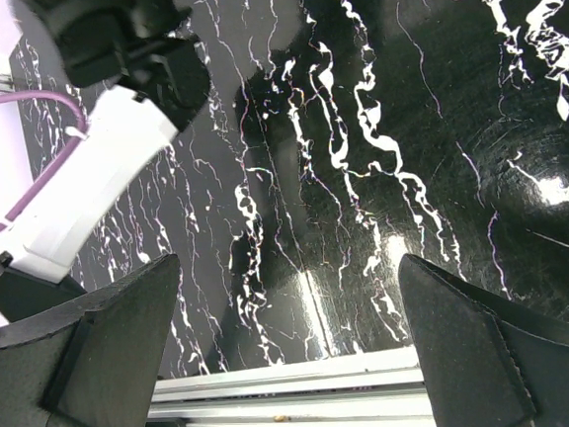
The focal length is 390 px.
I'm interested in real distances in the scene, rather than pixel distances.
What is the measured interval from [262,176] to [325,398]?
0.238 metres

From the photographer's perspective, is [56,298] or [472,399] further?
[56,298]

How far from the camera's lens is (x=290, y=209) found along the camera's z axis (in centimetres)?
39.8

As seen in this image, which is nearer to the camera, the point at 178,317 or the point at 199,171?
the point at 199,171

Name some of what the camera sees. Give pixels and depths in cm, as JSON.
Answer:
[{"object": "table", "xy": [288, 266], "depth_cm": 40.4}]

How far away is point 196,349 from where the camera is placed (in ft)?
1.652

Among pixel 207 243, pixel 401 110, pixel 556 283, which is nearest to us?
pixel 556 283

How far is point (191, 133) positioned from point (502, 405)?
1.509 ft

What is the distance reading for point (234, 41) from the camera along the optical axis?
43.3 centimetres

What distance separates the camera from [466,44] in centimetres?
28.9

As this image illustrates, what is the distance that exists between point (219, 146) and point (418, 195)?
24.0 cm

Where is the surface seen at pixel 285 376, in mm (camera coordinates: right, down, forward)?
(2, 176, 417)

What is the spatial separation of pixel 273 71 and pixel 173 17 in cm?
11.1

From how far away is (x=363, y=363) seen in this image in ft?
1.180

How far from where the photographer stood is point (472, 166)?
292mm

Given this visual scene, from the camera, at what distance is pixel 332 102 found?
0.362m

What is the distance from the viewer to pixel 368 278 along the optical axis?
349 mm

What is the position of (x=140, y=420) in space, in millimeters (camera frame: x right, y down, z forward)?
(-42, 61, 114)
